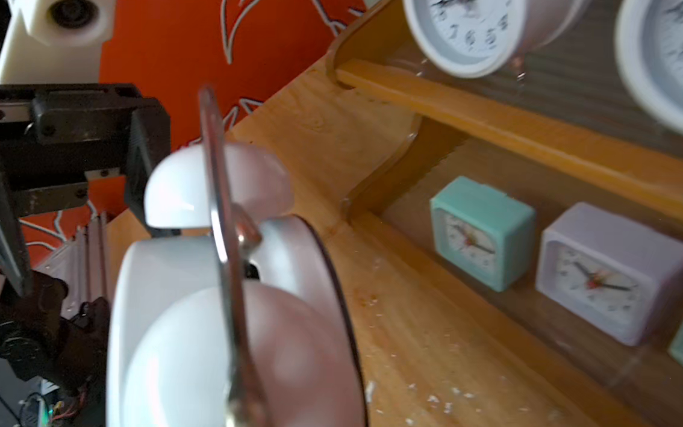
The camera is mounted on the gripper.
Prompt: Check which of point 560,320 and point 408,180 is farther from the camera. Tell me briefly.
Response: As for point 560,320 and point 408,180, the farther away is point 408,180.

Prompt: Check which of point 600,339 and point 20,417 is farther from the camera. Tell me briefly.
Response: As for point 600,339 and point 20,417, the farther away is point 20,417.

Prompt: Check which of point 443,318 and point 454,412 is farther from the camera. Tell me briefly.
Response: As for point 443,318 and point 454,412, the farther away is point 443,318.

Prompt: the depth at point 484,382? Roughly is fine. Tell me briefly.
Response: The depth of point 484,382 is 32 centimeters.

